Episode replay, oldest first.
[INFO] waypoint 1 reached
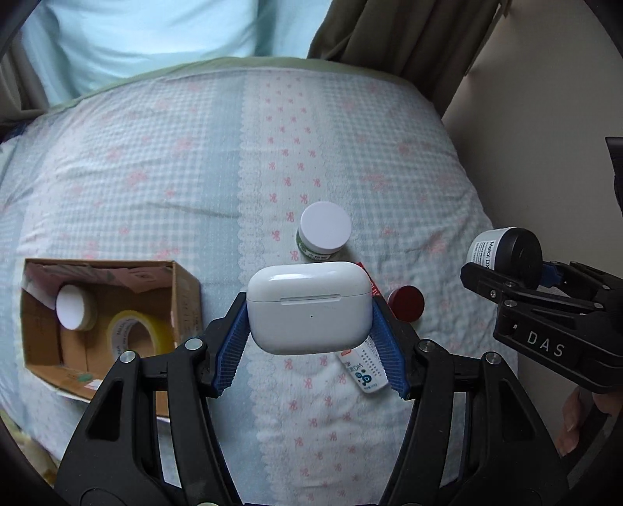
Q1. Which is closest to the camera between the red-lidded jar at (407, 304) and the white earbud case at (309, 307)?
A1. The white earbud case

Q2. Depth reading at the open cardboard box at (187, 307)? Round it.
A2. 9 inches

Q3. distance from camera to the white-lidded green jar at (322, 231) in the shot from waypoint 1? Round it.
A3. 12 inches

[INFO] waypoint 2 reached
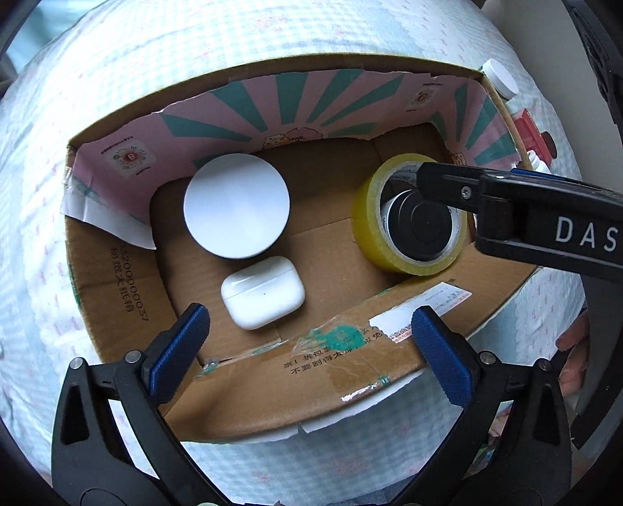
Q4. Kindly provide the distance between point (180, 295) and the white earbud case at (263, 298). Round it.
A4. 3 inches

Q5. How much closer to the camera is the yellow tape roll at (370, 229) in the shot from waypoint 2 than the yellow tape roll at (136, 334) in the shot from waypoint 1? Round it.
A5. 4 inches

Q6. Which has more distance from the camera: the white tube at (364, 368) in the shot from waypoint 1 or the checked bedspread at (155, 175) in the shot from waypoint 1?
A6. The checked bedspread

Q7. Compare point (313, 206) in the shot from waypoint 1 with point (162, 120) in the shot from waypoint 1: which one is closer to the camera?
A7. Point (313, 206) in the shot from waypoint 1

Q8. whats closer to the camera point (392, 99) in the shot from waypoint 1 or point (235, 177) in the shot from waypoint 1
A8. Point (235, 177) in the shot from waypoint 1

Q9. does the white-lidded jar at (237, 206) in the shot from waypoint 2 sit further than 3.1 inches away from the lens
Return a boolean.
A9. True

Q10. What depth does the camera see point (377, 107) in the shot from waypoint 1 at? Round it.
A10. 19 inches

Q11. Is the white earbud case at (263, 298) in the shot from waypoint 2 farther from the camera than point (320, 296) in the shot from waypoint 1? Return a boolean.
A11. True

